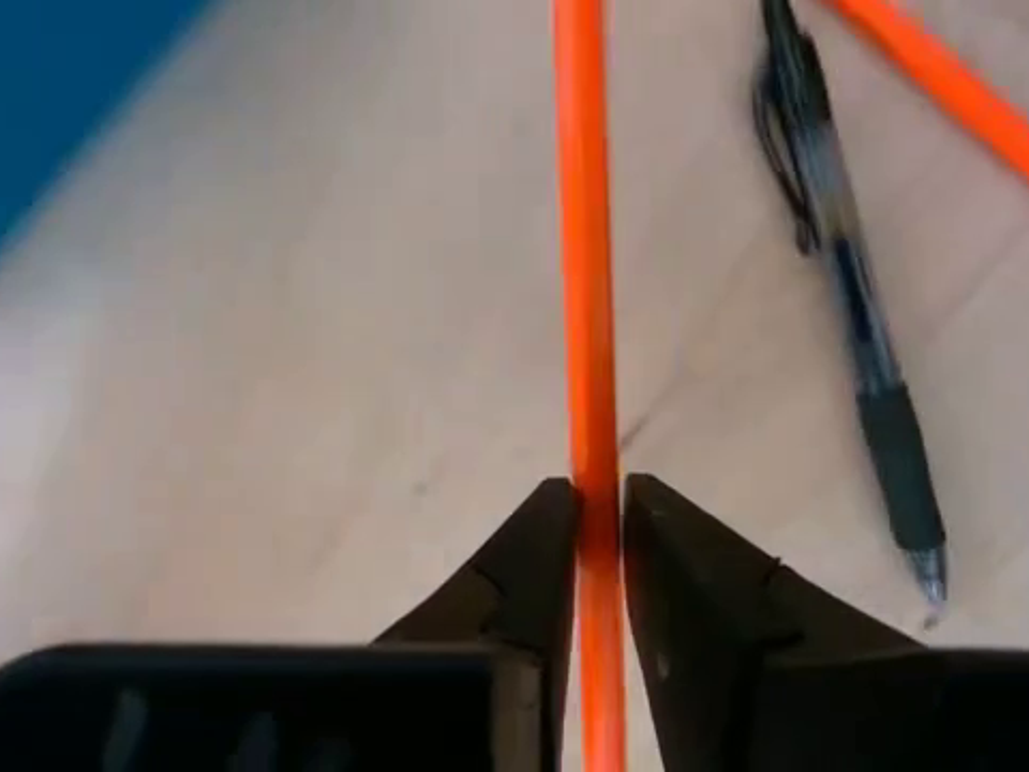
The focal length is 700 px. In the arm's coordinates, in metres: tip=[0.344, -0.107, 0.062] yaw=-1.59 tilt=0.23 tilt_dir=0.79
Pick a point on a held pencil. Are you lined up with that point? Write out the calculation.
Held pencil: pixel (582, 258)
Going straight down, the gripper lands at: (606, 414)
Error right in the image: about 0.000 m
Error up in the image: about 0.039 m
Image right, in the arm's axes = (cos(yaw), sin(yaw)) = (cos(-1.59), sin(-1.59)) = (-0.019, -1.000)
Image up, in the arm's axes = (-sin(yaw), cos(yaw)) = (1.000, -0.019)
Move = error right * image right + error up * image up = 0.000 * (-0.019, -1.000) + 0.039 * (1.000, -0.019) = (0.039, -0.001) m
Goal = tip + move = (0.344, -0.107) + (0.039, -0.001) = (0.383, -0.108) m
Distance to move = sqrt(0.039^2 + (-0.001)^2) = 0.039 m
Lined up (within 0.02 m)? 0.039 >= 0.02, so no
